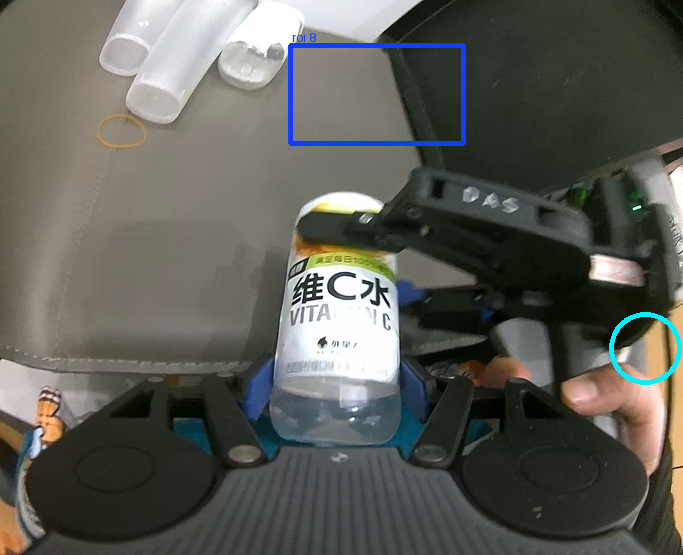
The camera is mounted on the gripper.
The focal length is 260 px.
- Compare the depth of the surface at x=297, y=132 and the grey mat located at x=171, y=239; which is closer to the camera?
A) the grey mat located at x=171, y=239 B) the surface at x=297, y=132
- A
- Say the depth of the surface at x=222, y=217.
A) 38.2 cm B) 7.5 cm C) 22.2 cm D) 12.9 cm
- C
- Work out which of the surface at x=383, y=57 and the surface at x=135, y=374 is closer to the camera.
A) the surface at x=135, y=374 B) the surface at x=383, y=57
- A
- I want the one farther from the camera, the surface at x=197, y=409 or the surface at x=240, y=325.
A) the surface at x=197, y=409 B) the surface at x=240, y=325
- B
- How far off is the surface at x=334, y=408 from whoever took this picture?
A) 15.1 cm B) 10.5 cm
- B
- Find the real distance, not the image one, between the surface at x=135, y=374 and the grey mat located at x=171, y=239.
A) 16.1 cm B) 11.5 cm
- B
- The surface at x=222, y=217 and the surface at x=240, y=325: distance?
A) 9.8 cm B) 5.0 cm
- A
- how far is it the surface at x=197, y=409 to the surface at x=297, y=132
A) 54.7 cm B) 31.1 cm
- B
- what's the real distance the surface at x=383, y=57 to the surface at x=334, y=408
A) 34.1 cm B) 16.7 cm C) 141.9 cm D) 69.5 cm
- D
